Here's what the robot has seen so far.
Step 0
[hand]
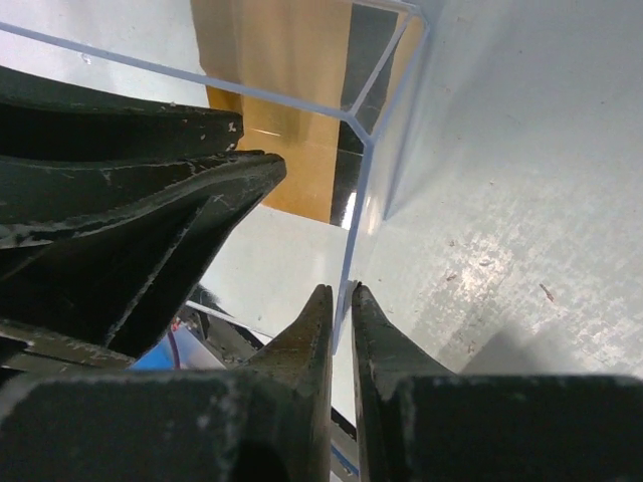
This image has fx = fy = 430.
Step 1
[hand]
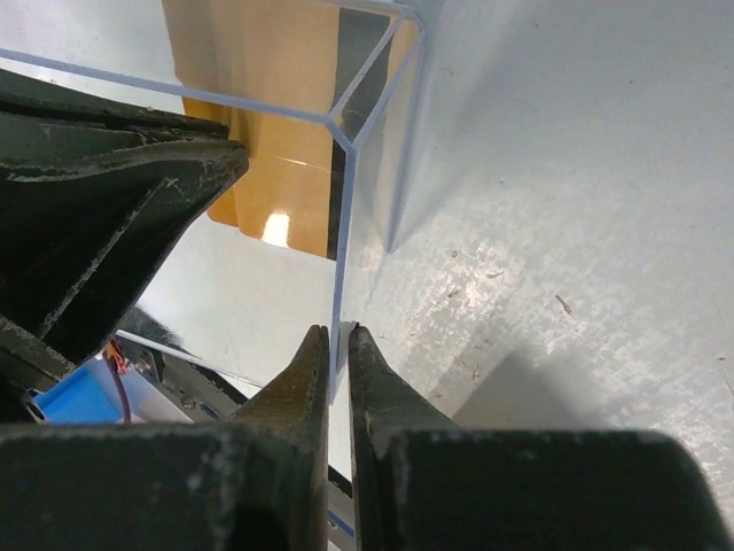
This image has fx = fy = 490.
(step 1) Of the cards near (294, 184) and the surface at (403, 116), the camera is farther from the cards near (294, 184).
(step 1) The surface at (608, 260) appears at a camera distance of 13.3 centimetres.
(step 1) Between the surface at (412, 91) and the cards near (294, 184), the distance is 5.0 centimetres.
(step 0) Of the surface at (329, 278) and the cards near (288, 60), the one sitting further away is the surface at (329, 278).
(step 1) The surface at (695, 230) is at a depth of 11.7 centimetres.
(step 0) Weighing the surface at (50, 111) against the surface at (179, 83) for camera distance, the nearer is the surface at (50, 111).
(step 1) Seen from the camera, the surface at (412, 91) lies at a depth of 13.4 centimetres.
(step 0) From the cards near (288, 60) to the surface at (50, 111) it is 6.5 centimetres.
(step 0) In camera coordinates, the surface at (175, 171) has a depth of 11.2 centimetres.
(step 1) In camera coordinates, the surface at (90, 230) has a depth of 11.2 centimetres.
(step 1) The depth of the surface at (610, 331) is 14.7 centimetres.
